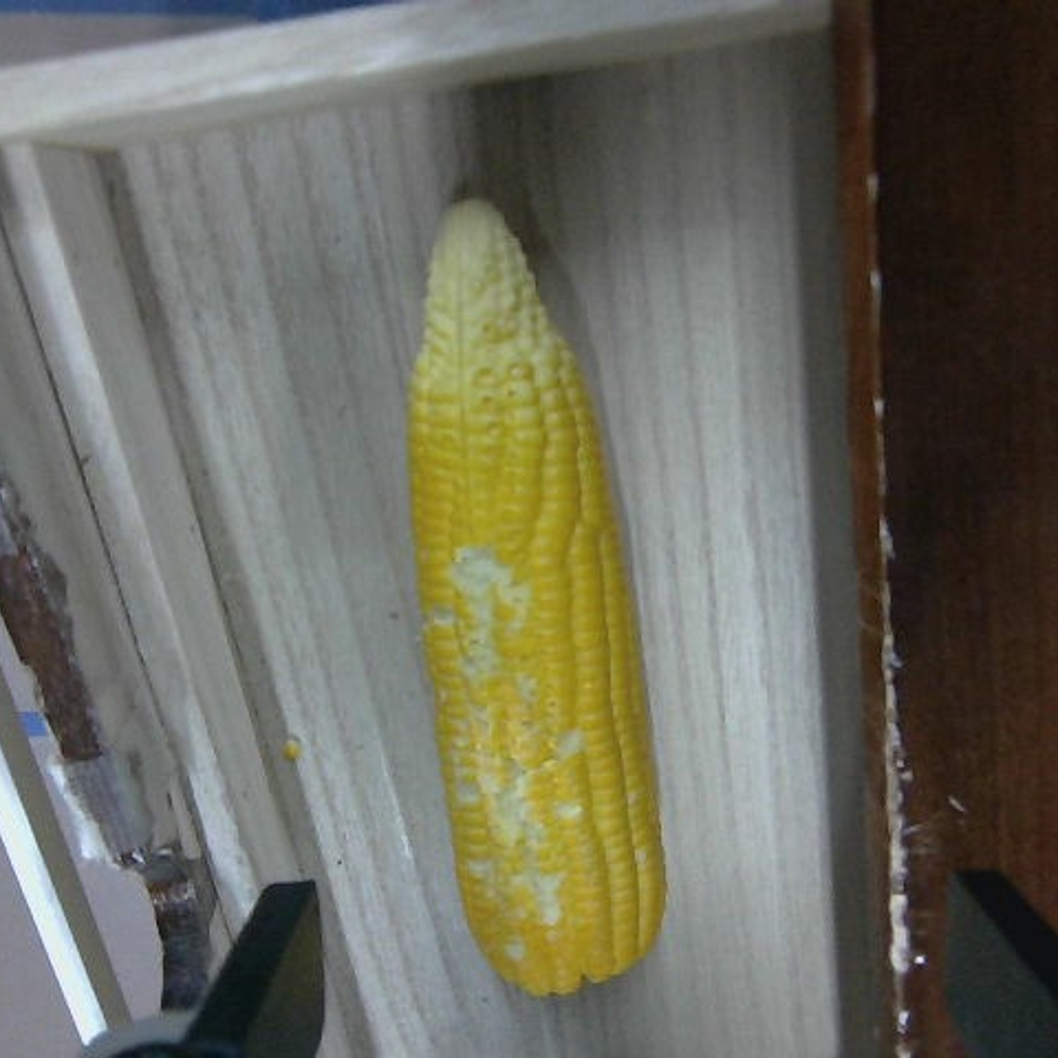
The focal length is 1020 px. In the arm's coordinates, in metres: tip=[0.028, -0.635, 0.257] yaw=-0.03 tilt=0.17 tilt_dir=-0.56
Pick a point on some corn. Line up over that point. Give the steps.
Corn: pixel (523, 583)
Going straight down, the gripper lands at: (549, 706)
Offset right in the picture: about -0.006 m
Offset up in the picture: about 0.032 m
Picture right, in the arm's axes = (cos(yaw), sin(yaw)) = (cos(-0.03), sin(-0.03)) = (1.000, -0.030)
Picture up, in the arm's axes = (-sin(yaw), cos(yaw)) = (0.030, 1.000)
Move = offset right * picture right + offset up * picture up = -0.006 * (1.000, -0.030) + 0.032 * (0.030, 1.000) = (-0.005, 0.032) m
Target = tip + move = (0.028, -0.635) + (-0.005, 0.032) = (0.023, -0.603) m
Length of the move = sqrt((-0.005)^2 + 0.032^2) = 0.032 m
Already lined up (within 0.02 m)? 0.032 >= 0.02, so no
